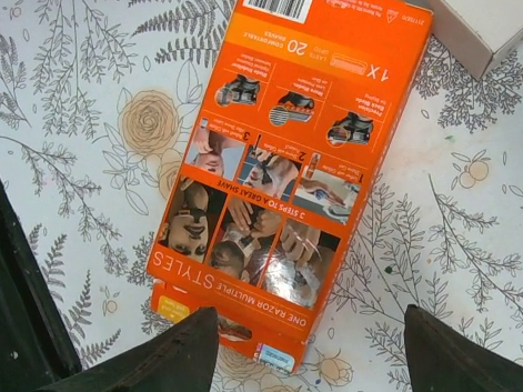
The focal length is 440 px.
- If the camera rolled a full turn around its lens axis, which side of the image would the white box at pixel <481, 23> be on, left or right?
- Right
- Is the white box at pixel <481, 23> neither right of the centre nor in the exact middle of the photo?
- No
